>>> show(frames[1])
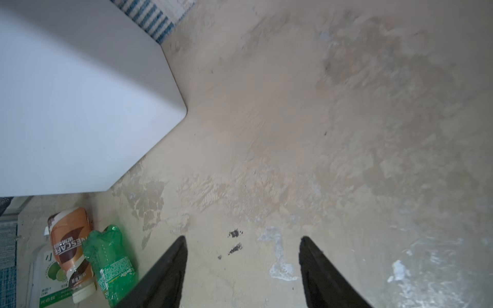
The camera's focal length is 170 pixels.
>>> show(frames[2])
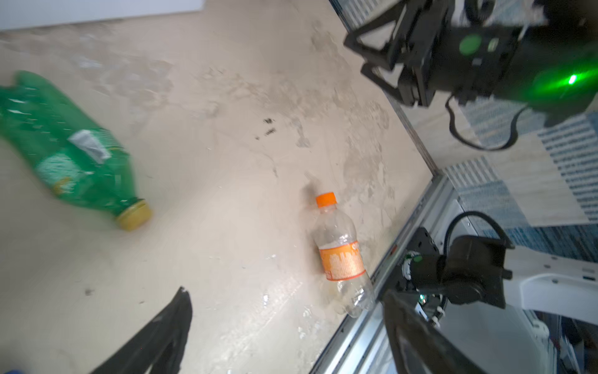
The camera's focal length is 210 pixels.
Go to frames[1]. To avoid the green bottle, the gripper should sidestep right.
